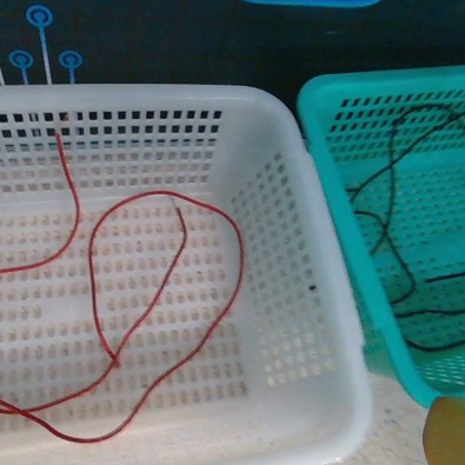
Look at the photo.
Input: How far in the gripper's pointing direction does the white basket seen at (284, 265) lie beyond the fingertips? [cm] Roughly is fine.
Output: 23cm ahead.
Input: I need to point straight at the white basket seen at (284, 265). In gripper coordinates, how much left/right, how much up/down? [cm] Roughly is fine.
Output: Shift 6cm right and 9cm down.
